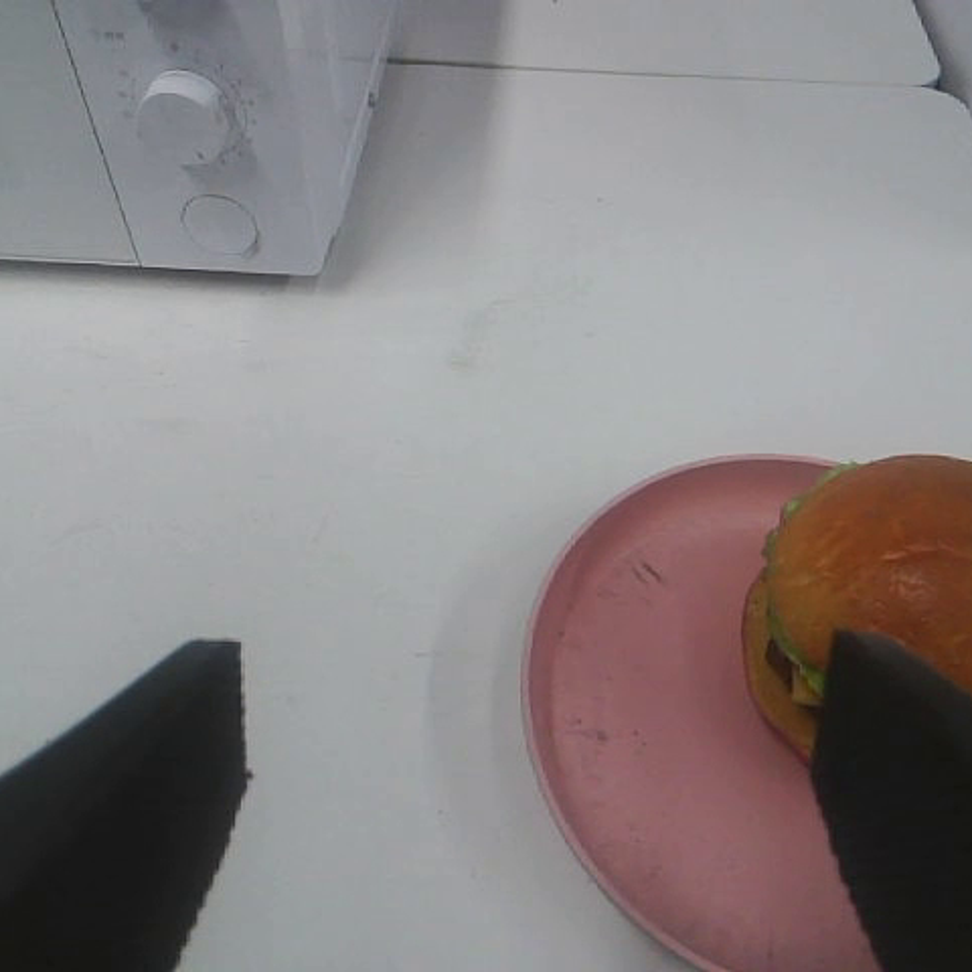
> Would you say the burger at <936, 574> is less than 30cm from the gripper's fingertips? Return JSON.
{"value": true}
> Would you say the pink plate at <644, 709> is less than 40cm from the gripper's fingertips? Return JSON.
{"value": true}
